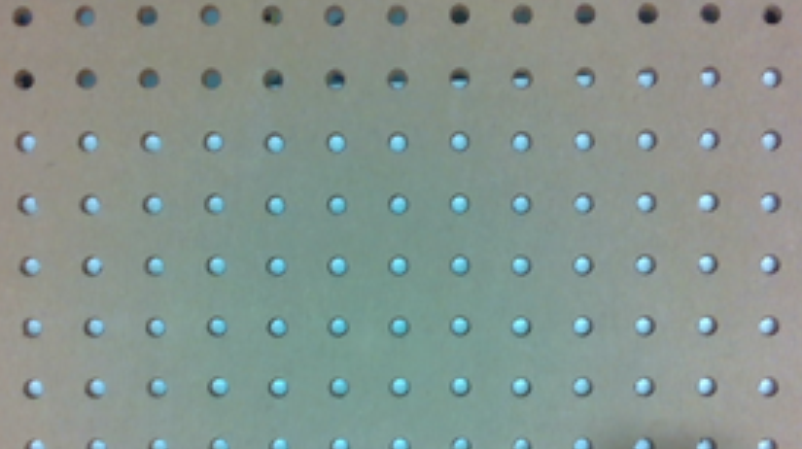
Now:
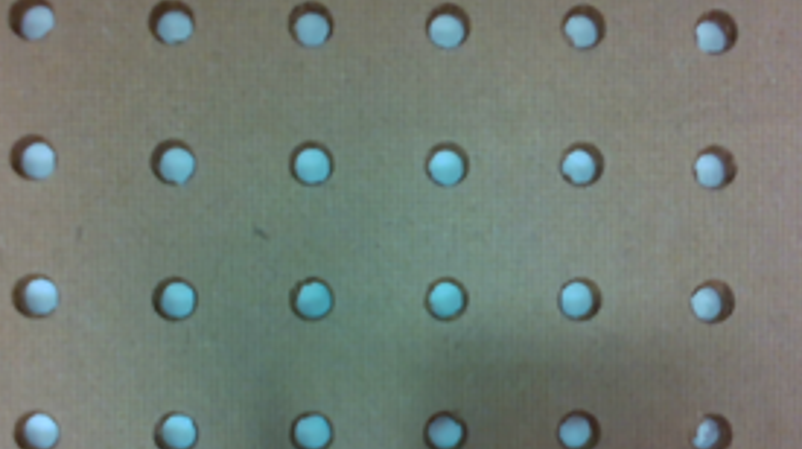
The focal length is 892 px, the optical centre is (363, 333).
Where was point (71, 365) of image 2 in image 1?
out of view
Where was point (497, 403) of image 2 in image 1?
out of view
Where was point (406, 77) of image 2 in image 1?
out of view
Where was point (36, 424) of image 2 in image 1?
out of view
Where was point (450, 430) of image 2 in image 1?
out of view
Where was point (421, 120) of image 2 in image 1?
out of view
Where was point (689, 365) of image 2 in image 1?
out of view
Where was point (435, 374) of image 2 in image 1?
out of view
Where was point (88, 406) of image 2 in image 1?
out of view
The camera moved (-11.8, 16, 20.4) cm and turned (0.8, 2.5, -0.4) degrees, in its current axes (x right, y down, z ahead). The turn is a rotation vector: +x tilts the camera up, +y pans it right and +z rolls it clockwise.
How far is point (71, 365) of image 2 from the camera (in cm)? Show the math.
In image 1: out of view, so can't triangulate
Depth by eye: about 16.5 cm
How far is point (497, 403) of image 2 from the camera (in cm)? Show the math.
In image 1: out of view, so can't triangulate
Depth by eye: about 16.9 cm
